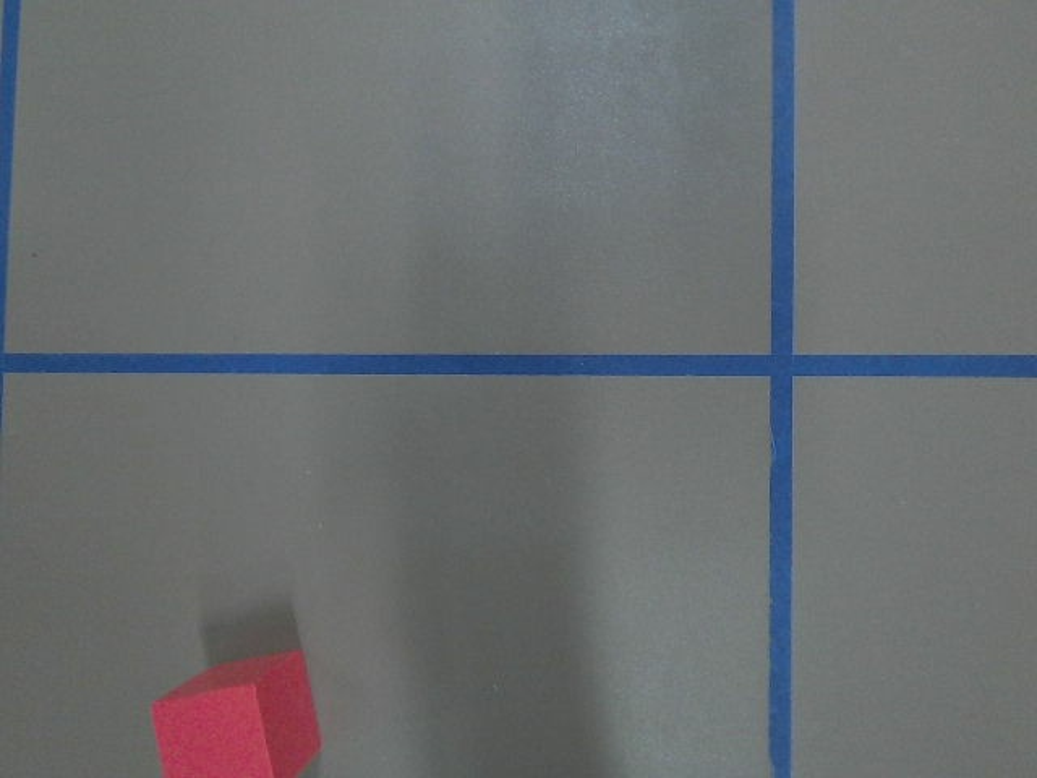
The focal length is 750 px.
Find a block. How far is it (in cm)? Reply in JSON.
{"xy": [238, 720], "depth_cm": 32.2}
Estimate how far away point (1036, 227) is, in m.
0.338
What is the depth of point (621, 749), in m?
0.355
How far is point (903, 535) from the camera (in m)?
0.343
